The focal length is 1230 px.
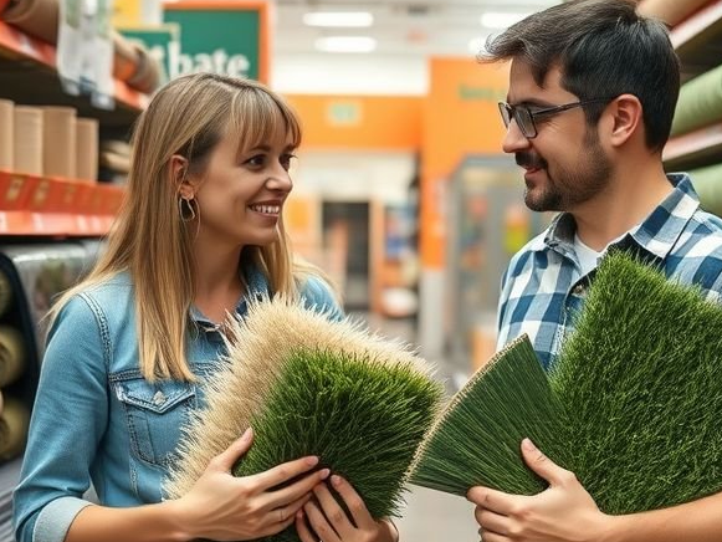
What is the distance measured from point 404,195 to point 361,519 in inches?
809

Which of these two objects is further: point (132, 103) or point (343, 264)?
point (343, 264)

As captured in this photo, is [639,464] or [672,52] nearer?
[639,464]

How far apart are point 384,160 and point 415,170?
9.44ft

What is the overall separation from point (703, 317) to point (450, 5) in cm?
1603

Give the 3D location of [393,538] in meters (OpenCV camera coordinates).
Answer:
(0.04, 0.36, 1.63)

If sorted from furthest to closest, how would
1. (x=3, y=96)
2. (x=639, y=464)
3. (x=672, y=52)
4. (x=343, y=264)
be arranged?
(x=343, y=264) > (x=3, y=96) > (x=672, y=52) > (x=639, y=464)

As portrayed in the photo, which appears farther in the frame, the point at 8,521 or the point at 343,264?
the point at 343,264

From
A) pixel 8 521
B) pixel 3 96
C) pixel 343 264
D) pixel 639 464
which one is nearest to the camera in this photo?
pixel 639 464

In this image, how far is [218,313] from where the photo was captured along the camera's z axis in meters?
1.83

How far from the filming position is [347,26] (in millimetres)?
18684

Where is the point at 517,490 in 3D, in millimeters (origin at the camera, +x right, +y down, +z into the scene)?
(177, 248, 1378)

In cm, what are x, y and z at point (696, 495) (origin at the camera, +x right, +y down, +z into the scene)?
(38, 25, 136)

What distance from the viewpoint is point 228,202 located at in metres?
1.75

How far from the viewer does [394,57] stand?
21.7 metres

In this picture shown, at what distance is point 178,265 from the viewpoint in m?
1.77

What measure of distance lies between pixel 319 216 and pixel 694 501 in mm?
19475

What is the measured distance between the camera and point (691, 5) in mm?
2864

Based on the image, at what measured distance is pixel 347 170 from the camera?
834 inches

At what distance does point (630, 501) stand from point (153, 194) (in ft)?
2.69

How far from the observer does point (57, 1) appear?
10.1 ft

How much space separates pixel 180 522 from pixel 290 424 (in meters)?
0.21

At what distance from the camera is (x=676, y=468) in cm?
135
